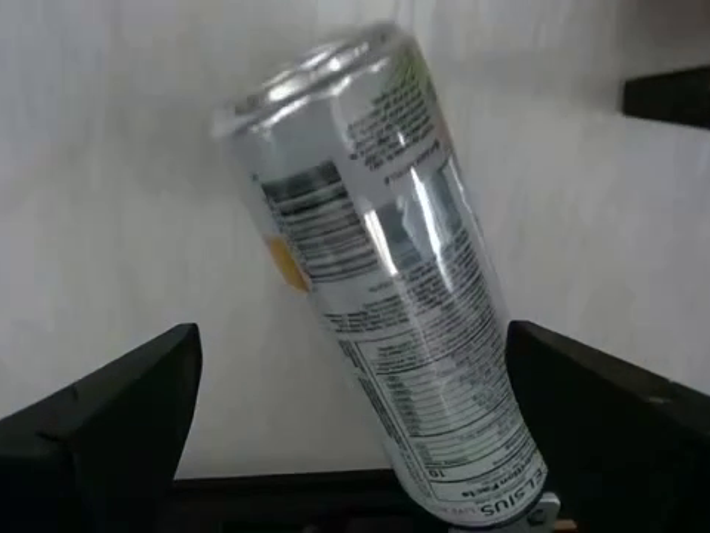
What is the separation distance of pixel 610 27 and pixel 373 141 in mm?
104

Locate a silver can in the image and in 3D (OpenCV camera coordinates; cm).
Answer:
(376,282), at (0.5, 0.4, 12.5)

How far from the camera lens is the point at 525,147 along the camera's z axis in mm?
170

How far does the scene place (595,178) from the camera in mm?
180

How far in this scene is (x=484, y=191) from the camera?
0.571ft

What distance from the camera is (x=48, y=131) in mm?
140

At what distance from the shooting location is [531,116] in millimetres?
166

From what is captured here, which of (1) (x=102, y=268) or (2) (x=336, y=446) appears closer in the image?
(1) (x=102, y=268)

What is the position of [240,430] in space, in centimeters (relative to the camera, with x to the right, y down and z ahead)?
(-4.8, 6.8, 19.7)

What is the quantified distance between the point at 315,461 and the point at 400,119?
0.158m

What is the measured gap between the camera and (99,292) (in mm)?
163

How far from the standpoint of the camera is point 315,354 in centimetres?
18.9

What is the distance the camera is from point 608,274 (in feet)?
0.649

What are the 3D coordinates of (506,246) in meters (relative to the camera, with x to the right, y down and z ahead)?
(0.056, -0.007, 0.185)

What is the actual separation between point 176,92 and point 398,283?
8.9 cm

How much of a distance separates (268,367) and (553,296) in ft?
0.384

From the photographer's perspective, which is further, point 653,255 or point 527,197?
point 653,255

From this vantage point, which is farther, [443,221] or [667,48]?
[667,48]
